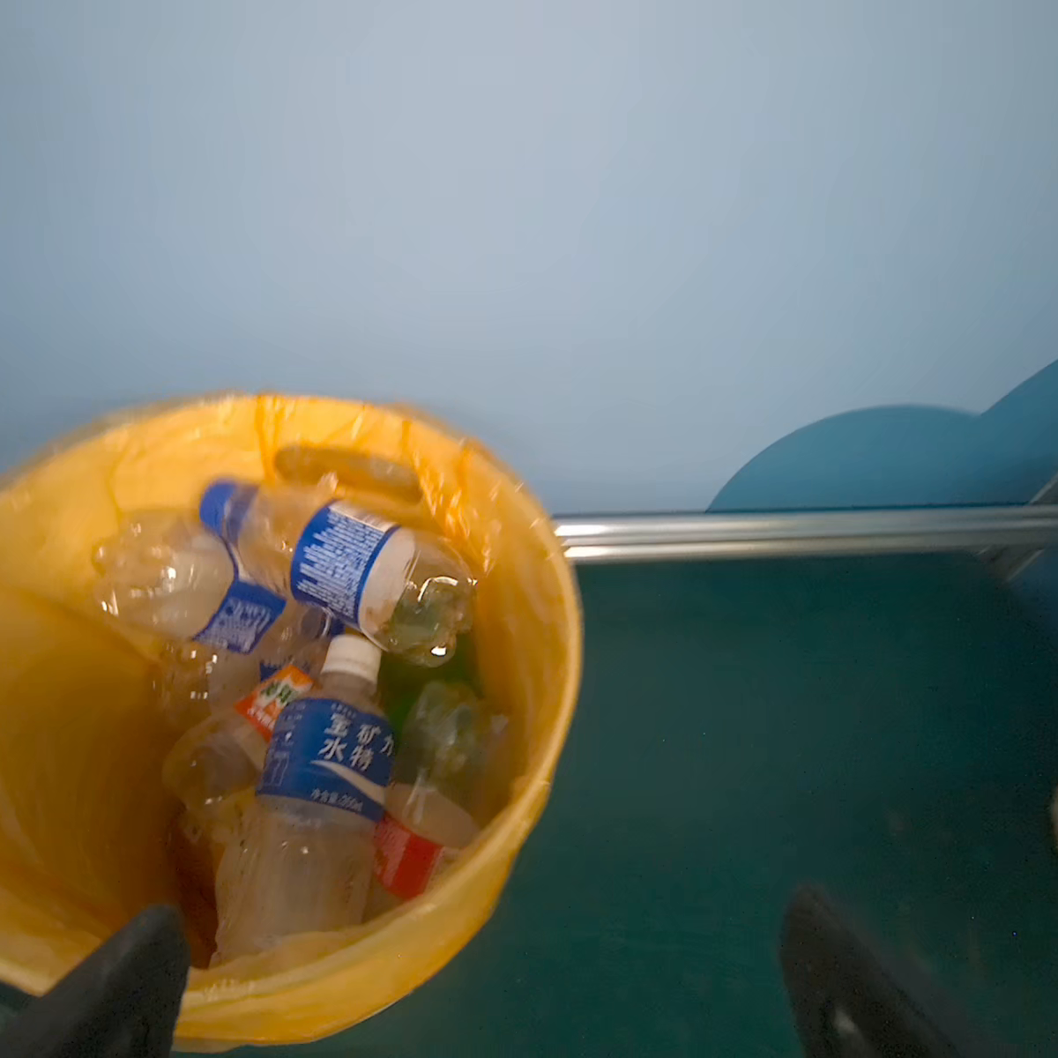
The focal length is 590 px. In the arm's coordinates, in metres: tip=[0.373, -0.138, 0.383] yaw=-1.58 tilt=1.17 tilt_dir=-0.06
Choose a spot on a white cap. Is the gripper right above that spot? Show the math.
White cap: pixel (354, 655)
Where the gripper would land: (410, 1049)
Offset right in the image ≈ -0.041 m
Offset up in the image ≈ 0.129 m
Image right, in the arm's axes = (cos(yaw), sin(yaw)) = (cos(-1.58), sin(-1.58)) = (-0.009, -1.000)
Image up, in the arm's axes = (-sin(yaw), cos(yaw)) = (1.000, -0.009)
Move = offset right × image right + offset up × image up = -0.041 × (-0.009, -1.000) + 0.129 × (1.000, -0.009) = (0.129, 0.040) m
Target = tip + move = (0.373, -0.138) + (0.129, 0.040) = (0.502, -0.098) m
Distance to move = √(0.129² + 0.040²) = 0.135 m
Lined up (within 0.02 m)? 0.135 ≥ 0.02, so no
